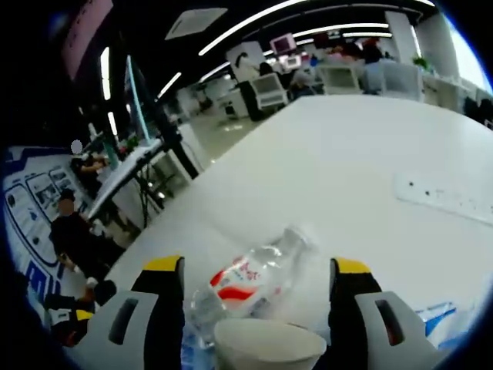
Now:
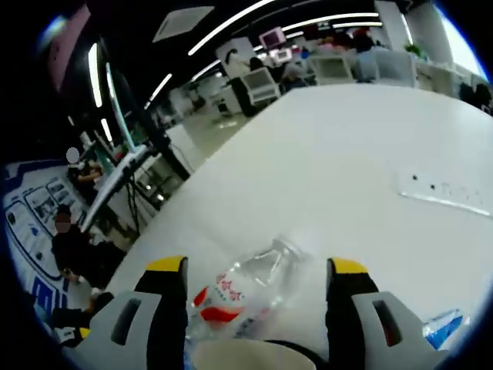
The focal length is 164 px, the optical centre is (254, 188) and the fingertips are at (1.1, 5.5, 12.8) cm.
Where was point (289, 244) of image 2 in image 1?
[299, 233]
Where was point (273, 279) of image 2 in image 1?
[284, 263]
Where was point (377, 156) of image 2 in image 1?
[378, 163]
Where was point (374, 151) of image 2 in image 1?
[375, 158]
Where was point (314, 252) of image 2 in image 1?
[320, 241]
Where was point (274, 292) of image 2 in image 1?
[285, 276]
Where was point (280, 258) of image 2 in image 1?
[290, 246]
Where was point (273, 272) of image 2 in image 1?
[284, 258]
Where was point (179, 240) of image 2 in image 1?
[190, 232]
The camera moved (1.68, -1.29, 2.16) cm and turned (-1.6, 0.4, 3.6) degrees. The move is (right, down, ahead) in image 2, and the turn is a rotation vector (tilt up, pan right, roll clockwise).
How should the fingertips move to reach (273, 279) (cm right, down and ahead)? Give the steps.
Match in image 1: (284, 263)
Lens distortion: too large to triangulate
Depth by eye ≈ 15.5 cm
Right of the camera ≈ 2.0 cm
Down from the camera ≈ 9.7 cm
From the fingertips = (right, down, depth) - fingertips = (2.0, 9.7, 15.5) - (1.1, 5.5, 12.8) = (0.9, 4.2, 2.7) cm
Between the fingers? no
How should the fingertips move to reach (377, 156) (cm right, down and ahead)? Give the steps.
Match in image 1: (378, 163)
Lens distortion: too large to triangulate
Depth by eye ≈ 20.6 cm
Right of the camera ≈ 20.0 cm
Down from the camera ≈ -5.1 cm
From the fingertips = (right, down, depth) - fingertips = (20.0, -5.1, 20.6) - (1.1, 5.5, 12.8) = (18.9, -10.6, 7.8) cm
Between the fingers? no
